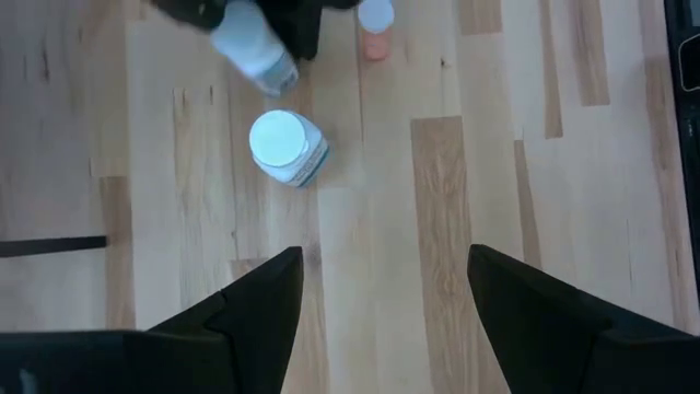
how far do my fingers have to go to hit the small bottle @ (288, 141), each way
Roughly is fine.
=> left: 54 millimeters; up: 11 millimeters; forward: 141 millimeters
